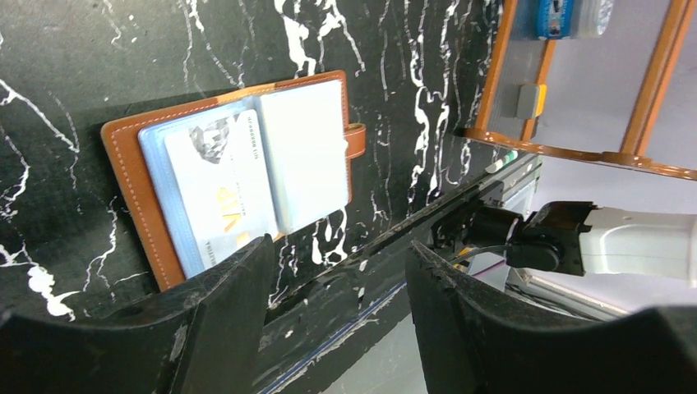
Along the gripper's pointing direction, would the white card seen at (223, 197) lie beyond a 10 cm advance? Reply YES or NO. NO.
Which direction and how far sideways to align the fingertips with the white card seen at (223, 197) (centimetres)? 6.3 cm left.
